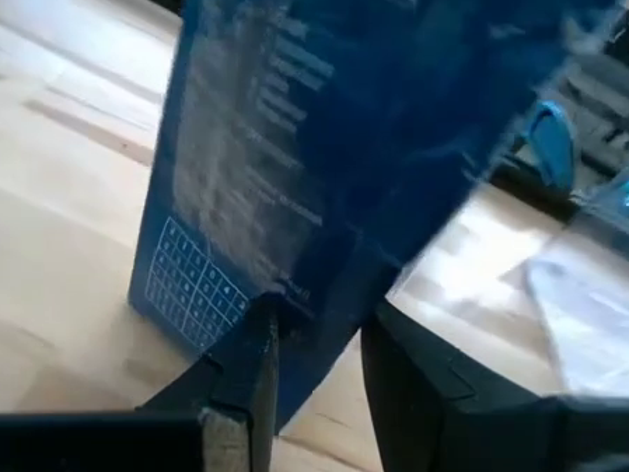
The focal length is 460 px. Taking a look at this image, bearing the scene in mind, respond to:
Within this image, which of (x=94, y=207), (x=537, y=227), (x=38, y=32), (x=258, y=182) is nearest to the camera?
(x=258, y=182)

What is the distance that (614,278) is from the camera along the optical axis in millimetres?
333

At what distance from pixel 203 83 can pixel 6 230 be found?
10.7 centimetres

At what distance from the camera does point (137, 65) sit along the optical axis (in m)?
0.24

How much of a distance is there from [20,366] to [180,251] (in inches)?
2.41

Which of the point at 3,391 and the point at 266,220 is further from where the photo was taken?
the point at 3,391

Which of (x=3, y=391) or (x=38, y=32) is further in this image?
(x=38, y=32)

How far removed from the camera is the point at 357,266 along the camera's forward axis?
9.0cm

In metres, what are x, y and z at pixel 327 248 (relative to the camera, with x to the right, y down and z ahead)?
(0.002, 0.003, 0.091)

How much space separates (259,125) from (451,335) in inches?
6.70

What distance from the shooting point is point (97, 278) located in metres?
0.15

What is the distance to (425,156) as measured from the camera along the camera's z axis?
7.5 cm

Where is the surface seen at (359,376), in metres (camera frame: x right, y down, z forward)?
(0.017, 0.056, 0.182)

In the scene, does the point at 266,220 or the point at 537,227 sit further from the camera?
the point at 537,227

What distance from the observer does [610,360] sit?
269mm

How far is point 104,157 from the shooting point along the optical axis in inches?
7.43

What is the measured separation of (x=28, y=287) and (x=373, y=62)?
0.13m

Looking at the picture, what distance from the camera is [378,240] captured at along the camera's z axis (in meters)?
0.09

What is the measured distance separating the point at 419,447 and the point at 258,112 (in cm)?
6.4

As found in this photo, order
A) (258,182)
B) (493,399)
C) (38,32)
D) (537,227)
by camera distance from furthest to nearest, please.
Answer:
(537,227), (38,32), (258,182), (493,399)

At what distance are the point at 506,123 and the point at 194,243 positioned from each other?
76 millimetres

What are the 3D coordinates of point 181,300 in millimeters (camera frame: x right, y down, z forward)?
(-39, 19, 129)

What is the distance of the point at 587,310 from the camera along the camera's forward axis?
292mm
